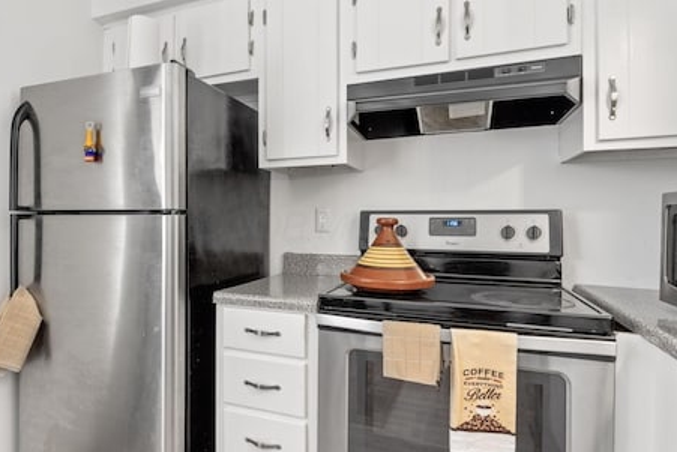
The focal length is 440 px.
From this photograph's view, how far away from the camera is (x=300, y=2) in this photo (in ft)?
5.92

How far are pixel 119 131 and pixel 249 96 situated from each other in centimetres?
84

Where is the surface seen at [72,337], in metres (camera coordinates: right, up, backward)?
(-0.99, -0.41, -1.53)

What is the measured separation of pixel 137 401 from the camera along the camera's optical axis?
4.75 feet

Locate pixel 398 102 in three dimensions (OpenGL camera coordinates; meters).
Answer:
(0.21, 0.45, -1.64)

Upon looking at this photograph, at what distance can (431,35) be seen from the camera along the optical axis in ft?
5.44

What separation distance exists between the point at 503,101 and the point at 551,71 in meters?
0.17

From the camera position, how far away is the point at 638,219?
1.77 meters

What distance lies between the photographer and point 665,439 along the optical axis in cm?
112

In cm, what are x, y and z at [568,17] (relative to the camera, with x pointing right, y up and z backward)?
(76, 70, -154)

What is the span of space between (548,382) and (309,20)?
1547mm

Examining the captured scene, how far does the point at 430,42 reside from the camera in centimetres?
166

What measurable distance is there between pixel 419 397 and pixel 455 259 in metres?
0.68

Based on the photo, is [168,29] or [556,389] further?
[168,29]

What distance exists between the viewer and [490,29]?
5.27 feet

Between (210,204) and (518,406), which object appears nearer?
(518,406)

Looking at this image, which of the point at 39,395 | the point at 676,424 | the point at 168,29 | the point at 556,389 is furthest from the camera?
the point at 168,29

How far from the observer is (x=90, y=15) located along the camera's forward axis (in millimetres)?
2133

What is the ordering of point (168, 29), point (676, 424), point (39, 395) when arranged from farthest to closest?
1. point (168, 29)
2. point (39, 395)
3. point (676, 424)

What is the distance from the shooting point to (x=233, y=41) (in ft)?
6.28

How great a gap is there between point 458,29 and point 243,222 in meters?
1.13

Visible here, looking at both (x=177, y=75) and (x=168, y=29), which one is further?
(x=168, y=29)

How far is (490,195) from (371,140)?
0.57 meters
